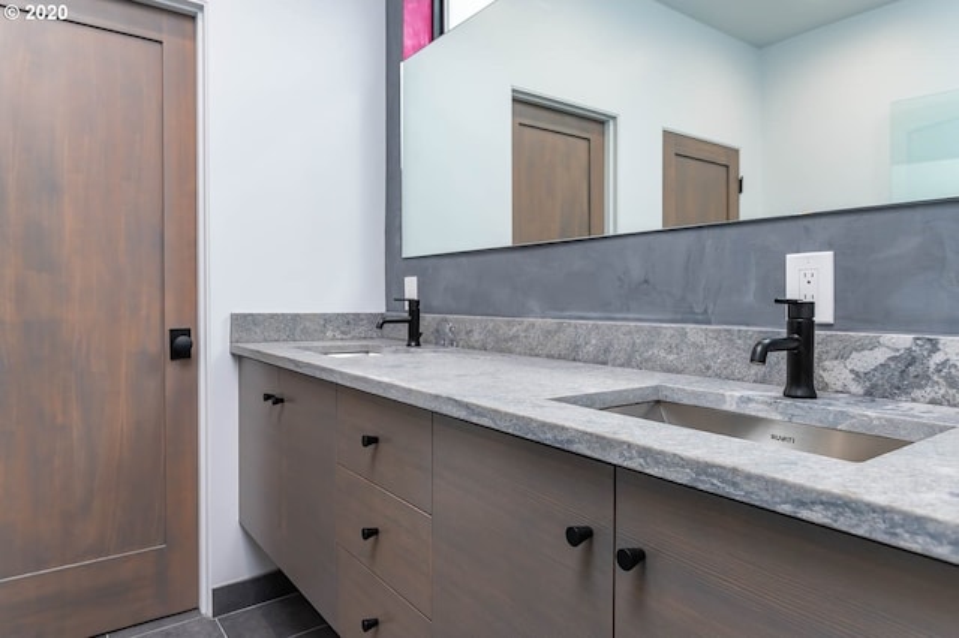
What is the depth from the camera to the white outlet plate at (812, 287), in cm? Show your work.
Edge pixels: (817, 251), (817, 324)
Real span across the line of sight ≈ 12.9 cm
Apparent span = 324 − 251 = 73 px
Focal length ≈ 580 px
Distance = focal length × real span ÷ apparent span = 580 × 12.9 ÷ 73 = 102.5 cm
